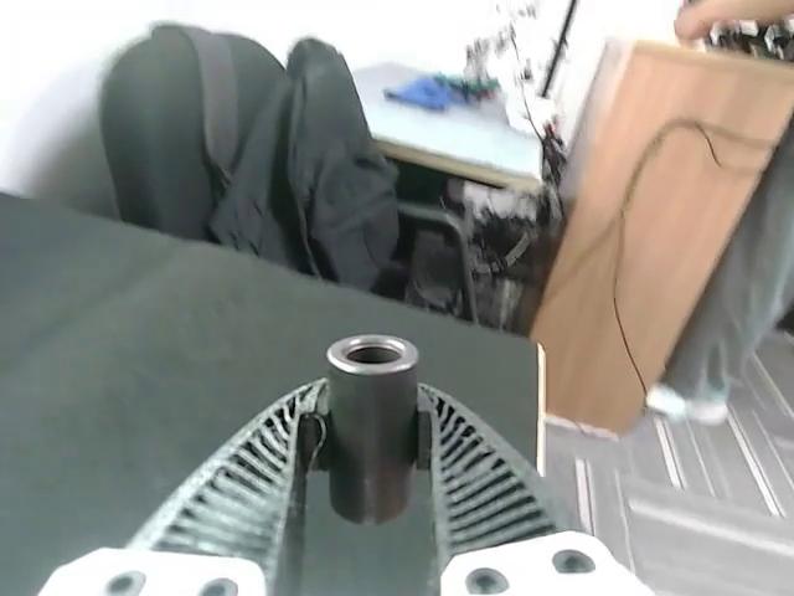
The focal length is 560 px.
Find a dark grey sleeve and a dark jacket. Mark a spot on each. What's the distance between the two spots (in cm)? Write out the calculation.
Dark grey sleeve: at (371, 422), depth ~ 11.6 cm
Dark jacket: at (304, 162), depth ~ 79.1 cm
Gap across the image ~ 23.7 cm
Depth gap = 79.1 - 11.6 = 67.5 cm
Straight-line distance = sqrt(gap across the image**2 + depth gap**2) = sqrt(23.7**2 + 67.5**2) = 71.5 cm
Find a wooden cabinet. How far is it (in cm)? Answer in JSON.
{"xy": [658, 211], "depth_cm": 106.4}
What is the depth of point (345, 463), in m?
0.121
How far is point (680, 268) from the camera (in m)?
1.110
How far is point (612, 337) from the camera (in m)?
1.216
